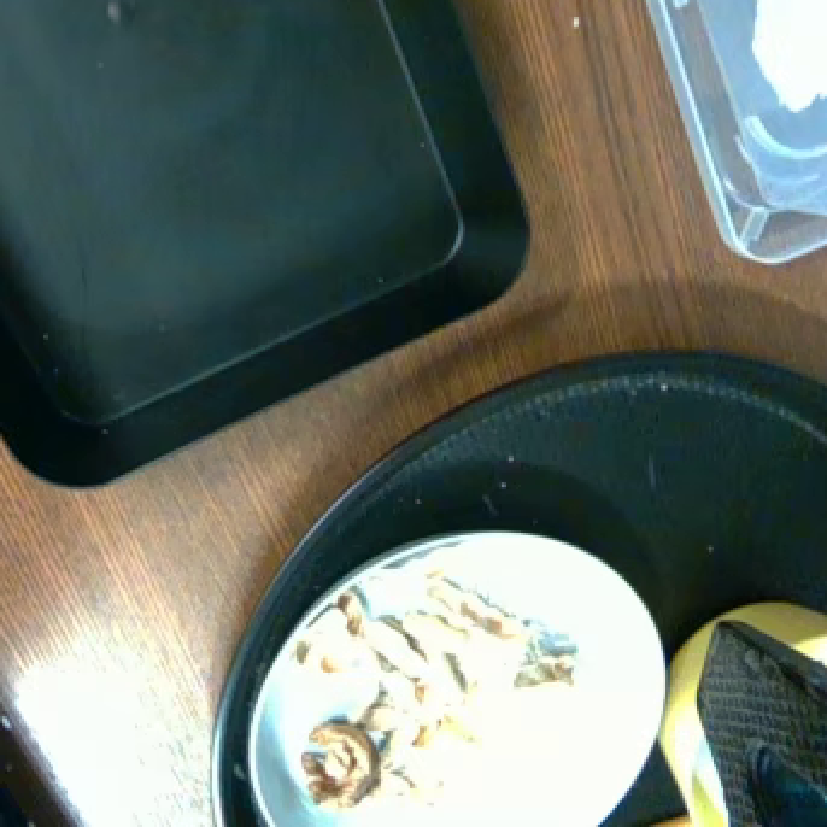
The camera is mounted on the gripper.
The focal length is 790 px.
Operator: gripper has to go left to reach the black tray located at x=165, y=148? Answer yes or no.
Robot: yes
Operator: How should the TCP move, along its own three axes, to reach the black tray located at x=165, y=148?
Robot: left 0.058 m, up 0.029 m, forward 0.214 m
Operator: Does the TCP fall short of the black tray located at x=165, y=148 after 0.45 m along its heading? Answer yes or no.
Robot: no
